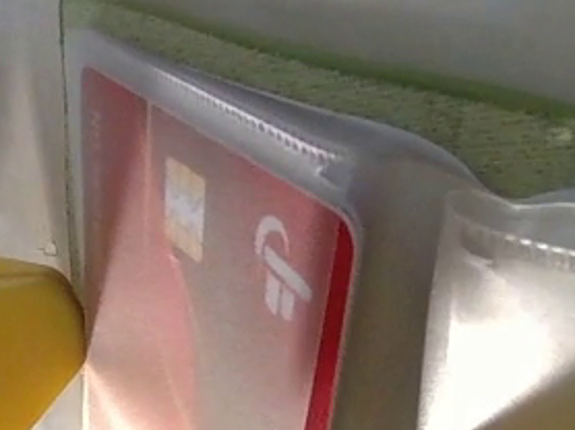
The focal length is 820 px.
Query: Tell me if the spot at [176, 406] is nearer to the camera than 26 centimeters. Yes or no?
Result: Yes
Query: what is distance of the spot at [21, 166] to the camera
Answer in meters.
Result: 0.153 meters or so.
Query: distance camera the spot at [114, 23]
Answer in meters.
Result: Depth: 0.119 meters.
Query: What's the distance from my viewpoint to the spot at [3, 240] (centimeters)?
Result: 16.8 centimeters, roughly.
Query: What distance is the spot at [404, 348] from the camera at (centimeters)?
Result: Somewhere near 9.3 centimeters.
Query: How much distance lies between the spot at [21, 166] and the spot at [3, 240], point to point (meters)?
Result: About 0.023 meters apart.
